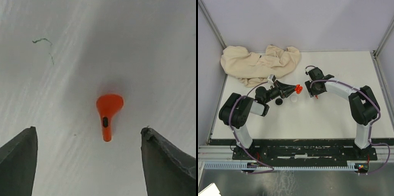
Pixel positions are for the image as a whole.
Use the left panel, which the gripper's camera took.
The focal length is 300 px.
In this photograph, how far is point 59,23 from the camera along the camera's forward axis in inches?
6.54

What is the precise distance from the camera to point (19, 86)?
0.584 feet

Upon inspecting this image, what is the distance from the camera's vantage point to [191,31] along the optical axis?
0.172 m

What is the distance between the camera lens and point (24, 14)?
0.536 feet

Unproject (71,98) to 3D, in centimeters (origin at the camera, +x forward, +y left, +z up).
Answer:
(18.2, 1.6, 0.0)

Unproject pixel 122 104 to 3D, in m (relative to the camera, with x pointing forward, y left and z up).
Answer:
(0.178, -0.015, -0.004)

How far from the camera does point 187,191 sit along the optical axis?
79mm

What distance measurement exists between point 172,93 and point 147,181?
6.9 cm

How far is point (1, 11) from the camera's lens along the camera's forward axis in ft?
0.532

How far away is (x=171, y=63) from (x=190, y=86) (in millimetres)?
20

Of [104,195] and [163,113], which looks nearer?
[163,113]

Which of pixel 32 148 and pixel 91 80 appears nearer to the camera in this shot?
pixel 32 148

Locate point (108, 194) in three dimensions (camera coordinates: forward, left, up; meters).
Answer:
(0.210, -0.008, -0.068)

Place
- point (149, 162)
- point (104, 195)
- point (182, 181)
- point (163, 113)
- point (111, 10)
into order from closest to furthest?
1. point (182, 181)
2. point (149, 162)
3. point (111, 10)
4. point (163, 113)
5. point (104, 195)

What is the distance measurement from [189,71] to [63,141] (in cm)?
9.0

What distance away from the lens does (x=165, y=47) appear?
0.174m

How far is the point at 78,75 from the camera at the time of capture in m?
0.177

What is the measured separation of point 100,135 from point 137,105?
0.101 feet

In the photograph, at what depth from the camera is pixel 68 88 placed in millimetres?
180

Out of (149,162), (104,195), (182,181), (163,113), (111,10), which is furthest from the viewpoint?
(104,195)

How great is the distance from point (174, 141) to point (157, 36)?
0.071 metres

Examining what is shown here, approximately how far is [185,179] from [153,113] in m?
0.106
